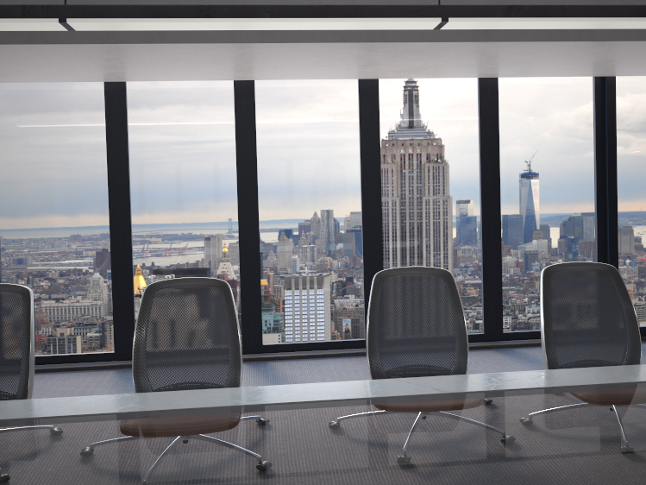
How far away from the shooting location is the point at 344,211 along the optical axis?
714cm

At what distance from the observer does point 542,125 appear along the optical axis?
7253 millimetres

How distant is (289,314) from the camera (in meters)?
7.17

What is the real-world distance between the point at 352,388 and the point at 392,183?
13.9 ft

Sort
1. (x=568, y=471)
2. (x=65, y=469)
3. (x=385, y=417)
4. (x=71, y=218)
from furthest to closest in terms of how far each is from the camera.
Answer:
(x=71, y=218), (x=385, y=417), (x=65, y=469), (x=568, y=471)

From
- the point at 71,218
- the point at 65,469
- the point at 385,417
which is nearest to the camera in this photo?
the point at 65,469

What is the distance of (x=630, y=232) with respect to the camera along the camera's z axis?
7.34 meters

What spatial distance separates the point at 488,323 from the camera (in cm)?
732

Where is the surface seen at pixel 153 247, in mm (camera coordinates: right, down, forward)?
(-1537, 41, 7018)

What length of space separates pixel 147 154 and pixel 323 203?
167cm

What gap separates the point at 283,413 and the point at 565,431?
0.99 m

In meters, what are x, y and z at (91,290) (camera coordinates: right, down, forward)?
(-2.09, 0.43, 7.00)

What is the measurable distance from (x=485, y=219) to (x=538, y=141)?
919 millimetres

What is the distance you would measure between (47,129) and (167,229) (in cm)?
138

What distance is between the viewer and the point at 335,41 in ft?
16.7

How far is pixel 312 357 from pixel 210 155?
2082mm

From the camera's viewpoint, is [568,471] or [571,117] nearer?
[568,471]

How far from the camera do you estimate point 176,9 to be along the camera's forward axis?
3.96 m

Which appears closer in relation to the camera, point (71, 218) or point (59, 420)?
point (59, 420)

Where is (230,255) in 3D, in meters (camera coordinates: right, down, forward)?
(-0.85, 0.11, 7.08)

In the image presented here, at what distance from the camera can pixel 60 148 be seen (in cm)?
688

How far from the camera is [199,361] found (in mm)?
3466

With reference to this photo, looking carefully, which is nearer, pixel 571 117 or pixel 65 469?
pixel 65 469
